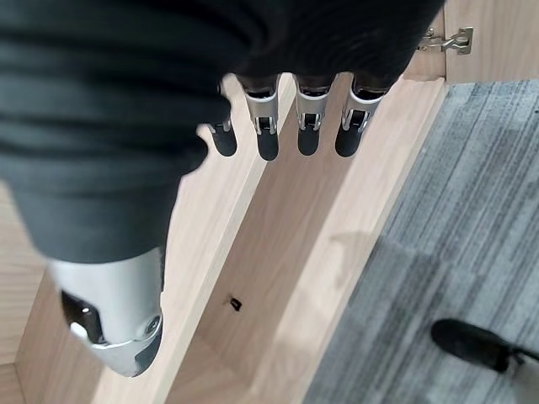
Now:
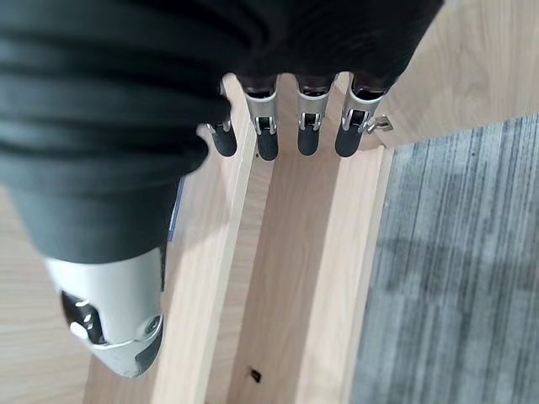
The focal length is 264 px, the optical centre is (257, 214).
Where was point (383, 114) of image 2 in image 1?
[468, 26]
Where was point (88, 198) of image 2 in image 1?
on the gripper
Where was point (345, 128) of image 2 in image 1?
on the gripper
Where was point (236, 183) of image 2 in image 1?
hidden
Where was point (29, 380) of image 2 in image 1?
out of view
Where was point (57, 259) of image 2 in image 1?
on the gripper
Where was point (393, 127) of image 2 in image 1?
[471, 50]
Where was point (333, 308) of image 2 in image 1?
[337, 249]
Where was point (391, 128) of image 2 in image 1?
[468, 51]
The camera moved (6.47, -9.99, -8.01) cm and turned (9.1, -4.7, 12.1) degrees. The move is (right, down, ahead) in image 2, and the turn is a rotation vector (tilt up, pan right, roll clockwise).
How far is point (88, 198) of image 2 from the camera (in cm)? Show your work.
Same point in image 1: it moves with the camera, so can't triangulate
Depth ≈ 4.8 cm
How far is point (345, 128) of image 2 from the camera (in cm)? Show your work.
Same point in image 1: it moves with the camera, so can't triangulate
Depth ≈ 14.0 cm
